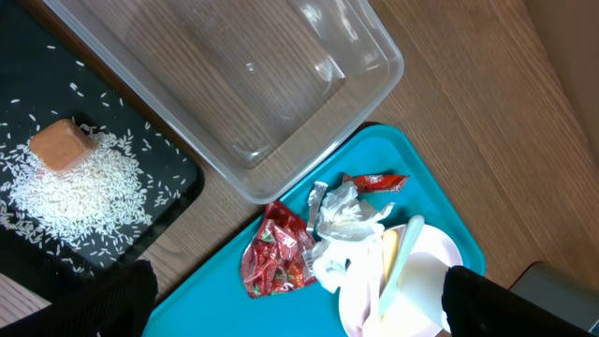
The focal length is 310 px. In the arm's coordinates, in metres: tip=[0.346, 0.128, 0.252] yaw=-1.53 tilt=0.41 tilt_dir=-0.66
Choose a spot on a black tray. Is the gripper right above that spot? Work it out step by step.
Black tray: pixel (40, 69)
Where the gripper would land: (245, 181)
Error right in the image: about -0.177 m
Error up in the image: about 0.096 m
Image right, in the arm's axes = (cos(yaw), sin(yaw)) = (cos(-1.53), sin(-1.53)) = (0.041, -0.999)
Image up, in the arm's axes = (-sin(yaw), cos(yaw)) = (0.999, 0.041)
Move = error right * image right + error up * image up = -0.177 * (0.041, -0.999) + 0.096 * (0.999, 0.041) = (0.089, 0.181) m
Target = tip + move = (0.346, 0.128) + (0.089, 0.181) = (0.435, 0.309) m
Length of the move = sqrt(0.089^2 + 0.181^2) = 0.202 m
Lined up (within 0.02 m)? 0.202 >= 0.02, so no
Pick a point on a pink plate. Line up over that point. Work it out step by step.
Pink plate: pixel (410, 323)
Where the gripper would land: (245, 181)
Error right in the image: about 0.232 m
Error up in the image: about -0.227 m
Image right, in the arm's axes = (cos(yaw), sin(yaw)) = (cos(-1.53), sin(-1.53)) = (0.041, -0.999)
Image up, in the arm's axes = (-sin(yaw), cos(yaw)) = (0.999, 0.041)
Move = error right * image right + error up * image up = 0.232 * (0.041, -0.999) + (-0.227) * (0.999, 0.041) = (-0.217, -0.241) m
Target = tip + move = (0.346, 0.128) + (-0.217, -0.241) = (0.129, -0.113) m
Length of the move = sqrt((-0.217)^2 + (-0.241)^2) = 0.324 m
Already lined up (within 0.02 m)? 0.324 >= 0.02, so no
